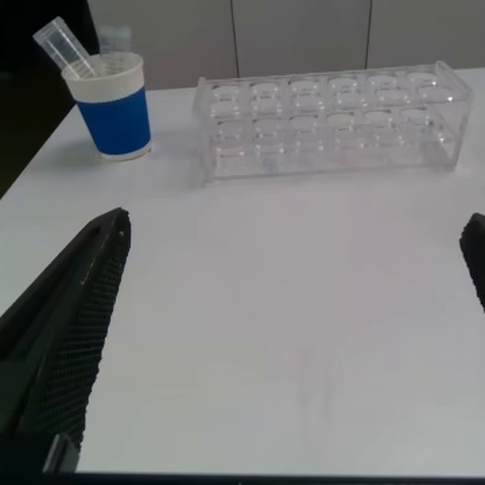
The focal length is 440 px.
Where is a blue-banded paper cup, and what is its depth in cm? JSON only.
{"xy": [108, 96], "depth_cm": 40.8}
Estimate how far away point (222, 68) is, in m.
1.339
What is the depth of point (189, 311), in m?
0.296
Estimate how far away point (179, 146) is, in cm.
47.9
